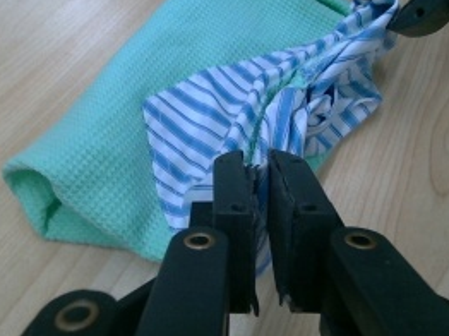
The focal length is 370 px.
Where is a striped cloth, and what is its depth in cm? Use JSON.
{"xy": [287, 100], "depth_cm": 13.9}
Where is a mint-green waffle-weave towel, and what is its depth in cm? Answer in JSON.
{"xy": [245, 11], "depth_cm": 19.2}
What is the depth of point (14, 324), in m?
0.142
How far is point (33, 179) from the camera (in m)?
0.153
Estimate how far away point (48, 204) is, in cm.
15.6
